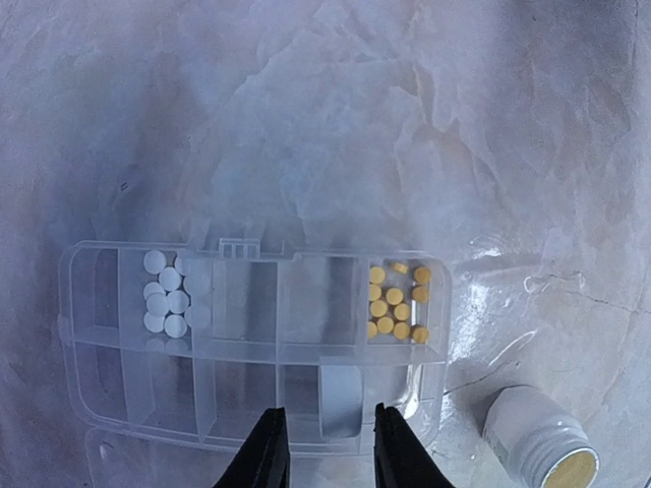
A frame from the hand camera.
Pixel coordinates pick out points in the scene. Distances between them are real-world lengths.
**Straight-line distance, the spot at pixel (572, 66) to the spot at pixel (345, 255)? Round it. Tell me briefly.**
Estimated: 13 centimetres.

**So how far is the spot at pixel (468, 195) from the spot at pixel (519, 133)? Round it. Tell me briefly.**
About 3 centimetres apart.

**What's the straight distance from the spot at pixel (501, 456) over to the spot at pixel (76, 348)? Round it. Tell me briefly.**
16 centimetres

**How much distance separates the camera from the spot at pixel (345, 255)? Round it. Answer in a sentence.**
It's roughly 12 centimetres from the lens.

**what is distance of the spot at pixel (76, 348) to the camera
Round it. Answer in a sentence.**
Its depth is about 12 centimetres.

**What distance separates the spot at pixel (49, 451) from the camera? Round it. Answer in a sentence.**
It's roughly 12 centimetres from the lens.

